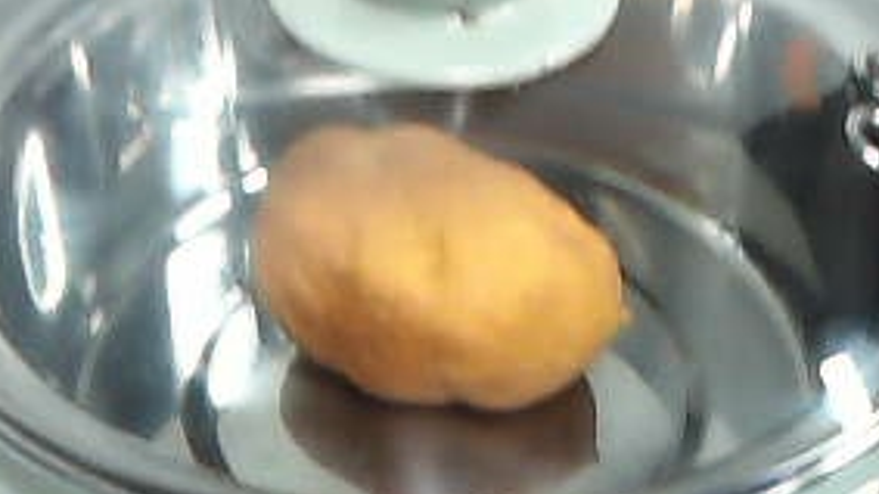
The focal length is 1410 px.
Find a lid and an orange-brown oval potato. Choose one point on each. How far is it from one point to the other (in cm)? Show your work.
Lid: pixel (796, 315), depth ≈ 36.2 cm
Orange-brown oval potato: pixel (423, 268), depth ≈ 31.7 cm
Gap across the image ≈ 9.4 cm
Depth gap = 36.2 - 31.7 = 4.5 cm
Total distance = √(gap across the image² + depth gap²) = √(9.4² + 4.5²) = 10.4 cm
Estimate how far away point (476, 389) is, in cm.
32.9
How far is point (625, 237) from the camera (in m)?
0.38
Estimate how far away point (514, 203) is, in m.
0.33
